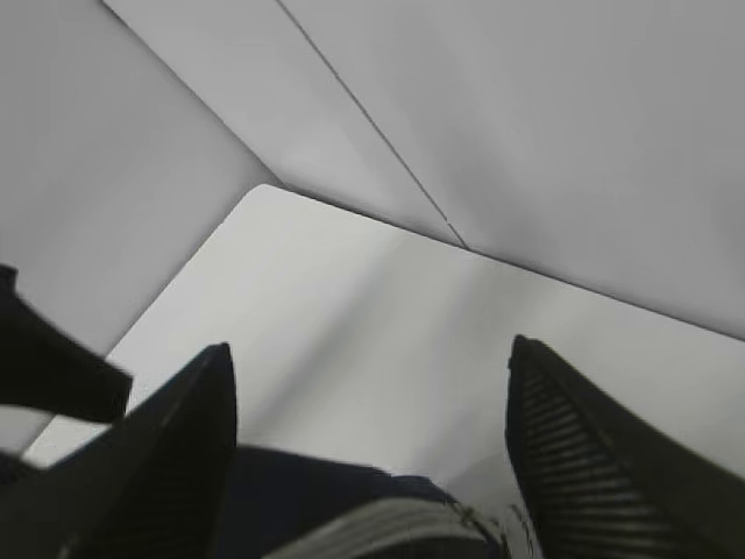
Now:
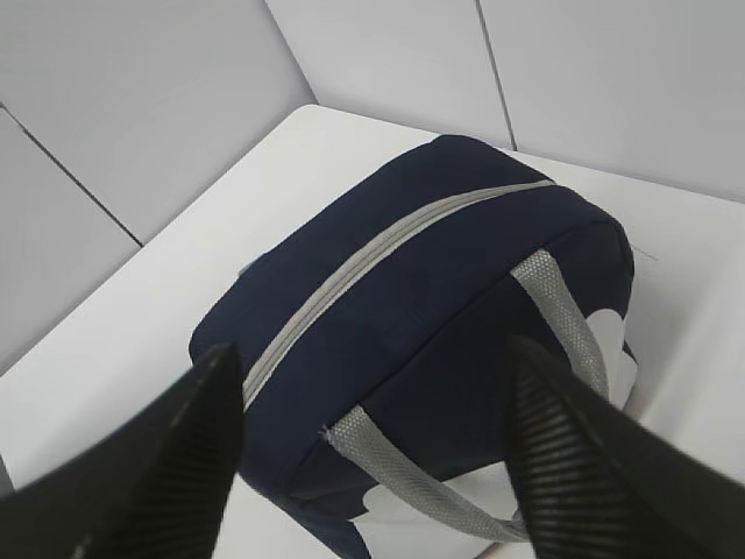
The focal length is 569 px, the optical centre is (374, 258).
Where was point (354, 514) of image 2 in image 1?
out of view
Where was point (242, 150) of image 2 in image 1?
[191, 249]
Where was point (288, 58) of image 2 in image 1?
[226, 137]
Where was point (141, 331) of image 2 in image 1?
hidden
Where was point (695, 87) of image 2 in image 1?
[646, 196]
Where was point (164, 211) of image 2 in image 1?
[108, 335]
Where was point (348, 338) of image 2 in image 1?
out of view
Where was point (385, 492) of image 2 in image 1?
out of view
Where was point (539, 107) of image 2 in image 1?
[464, 202]
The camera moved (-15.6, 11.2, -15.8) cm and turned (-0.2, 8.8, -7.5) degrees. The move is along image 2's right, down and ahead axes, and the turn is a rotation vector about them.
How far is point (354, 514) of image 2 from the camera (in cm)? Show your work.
Match in image 1: out of view, so can't triangulate
Estimated depth ≈ 32.0 cm
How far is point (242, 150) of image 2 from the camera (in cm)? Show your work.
Match in image 1: (191, 249)
Lens distortion: small
Corrected for the turn = (191, 249) rotated by (0.2, -8.8, 7.5) degrees = (92, 215)
Shift in x = 92 - 242 = -150 px
Pixels from centre = 92 - 374 = -282 px
Depth = (focal length × move right - pixels from centre × move ahead) / shift = (569 × (-15.6) - (-282) × (-15.8)) / (-150) = (-8876.4 - 4455.6) / (-150) = -13332 / (-150) = 88.9 cm
